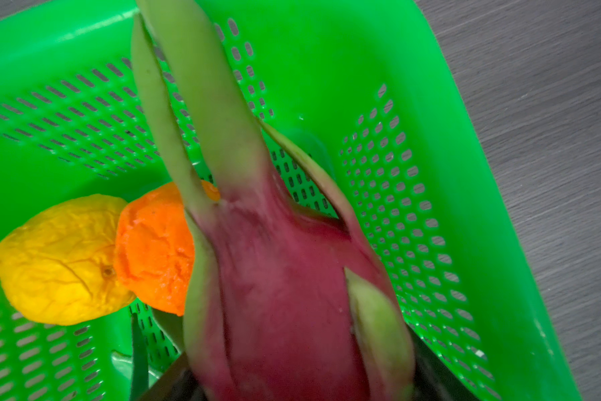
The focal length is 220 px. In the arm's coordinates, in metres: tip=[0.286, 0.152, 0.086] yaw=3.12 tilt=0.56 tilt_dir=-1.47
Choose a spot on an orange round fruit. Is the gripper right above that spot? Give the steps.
Orange round fruit: at (152, 250)
Going straight down, the gripper lands at: (320, 284)
Error right in the image ≈ -0.086 m
Error up in the image ≈ 0.028 m
Image right, in the arm's axes = (cos(yaw), sin(yaw)) = (cos(3.12), sin(3.12)) = (-1.000, 0.022)
Image up, in the arm's axes = (-sin(yaw), cos(yaw)) = (-0.022, -1.000)
Move = error right × image right + error up × image up = -0.086 × (-1.000, 0.022) + 0.028 × (-0.022, -1.000) = (0.085, -0.030) m
New position = tip + move = (0.286, 0.152) + (0.085, -0.030) = (0.371, 0.122) m
Distance to move = √(0.085² + (-0.030)²) = 0.090 m
Lined up (within 0.02 m)? 0.090 ≥ 0.02, so no
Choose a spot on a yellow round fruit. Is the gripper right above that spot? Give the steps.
Yellow round fruit: at (59, 260)
Going straight down, the gripper lands at: (320, 284)
Error right in the image ≈ -0.136 m
Error up in the image ≈ 0.023 m
Image right, in the arm's axes = (cos(yaw), sin(yaw)) = (cos(3.12), sin(3.12)) = (-1.000, 0.022)
Image up, in the arm's axes = (-sin(yaw), cos(yaw)) = (-0.022, -1.000)
Move = error right × image right + error up × image up = -0.136 × (-1.000, 0.022) + 0.023 × (-0.022, -1.000) = (0.135, -0.026) m
New position = tip + move = (0.286, 0.152) + (0.135, -0.026) = (0.421, 0.126) m
Distance to move = √(0.135² + (-0.026)²) = 0.137 m
Lined up (within 0.02 m)? 0.137 ≥ 0.02, so no
